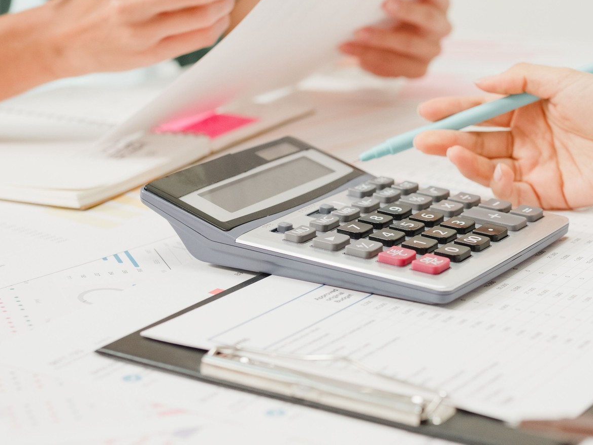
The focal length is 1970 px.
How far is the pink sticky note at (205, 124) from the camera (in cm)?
108.7
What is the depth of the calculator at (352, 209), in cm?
88.7
